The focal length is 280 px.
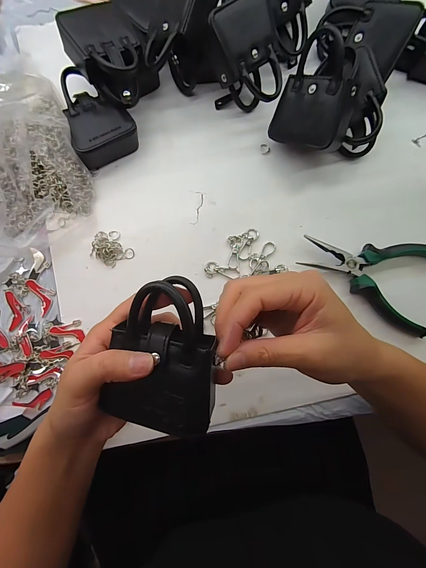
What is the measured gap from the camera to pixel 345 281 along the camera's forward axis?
0.33 m

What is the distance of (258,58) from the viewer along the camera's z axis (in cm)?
31.2

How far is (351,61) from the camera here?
0.30m

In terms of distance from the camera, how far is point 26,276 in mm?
321

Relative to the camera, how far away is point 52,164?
325mm

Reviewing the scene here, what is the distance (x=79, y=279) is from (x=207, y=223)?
6.62 inches

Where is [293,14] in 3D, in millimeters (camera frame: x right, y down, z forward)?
(90, -311, 338)

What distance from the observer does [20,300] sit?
31.3 cm

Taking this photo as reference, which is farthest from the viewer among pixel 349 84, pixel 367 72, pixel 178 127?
pixel 178 127

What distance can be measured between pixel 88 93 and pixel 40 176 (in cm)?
11.3

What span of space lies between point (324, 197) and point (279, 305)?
0.763ft

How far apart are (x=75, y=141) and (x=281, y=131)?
0.23m

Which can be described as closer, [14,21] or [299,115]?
[299,115]

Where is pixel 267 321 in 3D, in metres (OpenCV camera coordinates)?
(0.042, 0.030, 0.225)

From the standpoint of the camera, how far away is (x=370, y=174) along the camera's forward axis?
1.177 ft

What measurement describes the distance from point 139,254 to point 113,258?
0.03 metres

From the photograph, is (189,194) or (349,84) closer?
(349,84)

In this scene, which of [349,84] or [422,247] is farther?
[422,247]

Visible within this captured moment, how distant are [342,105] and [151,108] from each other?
0.23 metres

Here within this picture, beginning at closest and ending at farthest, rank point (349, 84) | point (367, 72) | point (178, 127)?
point (349, 84), point (367, 72), point (178, 127)

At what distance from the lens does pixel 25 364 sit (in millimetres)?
297

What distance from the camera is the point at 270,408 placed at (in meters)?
0.30

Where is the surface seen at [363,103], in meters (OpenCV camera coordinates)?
(0.156, -0.190, 0.313)
